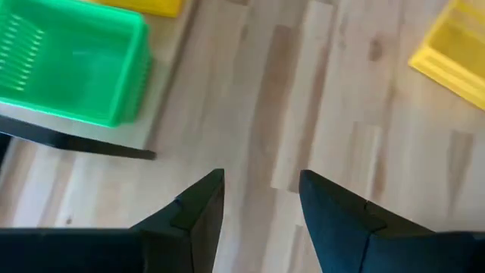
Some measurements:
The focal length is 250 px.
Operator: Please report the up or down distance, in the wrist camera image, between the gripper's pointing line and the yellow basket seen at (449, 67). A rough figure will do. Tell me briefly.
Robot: Nudge it 4 centimetres up.
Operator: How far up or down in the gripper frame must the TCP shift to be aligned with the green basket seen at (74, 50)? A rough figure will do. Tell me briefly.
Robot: The gripper should go 6 centimetres up.
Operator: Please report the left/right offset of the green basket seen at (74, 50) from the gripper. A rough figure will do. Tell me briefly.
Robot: That's 22 centimetres to the left.
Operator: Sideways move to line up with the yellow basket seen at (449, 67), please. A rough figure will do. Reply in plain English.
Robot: 24 centimetres to the right to line up with the yellow basket seen at (449, 67).
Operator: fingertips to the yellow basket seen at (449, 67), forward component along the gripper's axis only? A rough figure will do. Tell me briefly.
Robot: Still 21 centimetres.
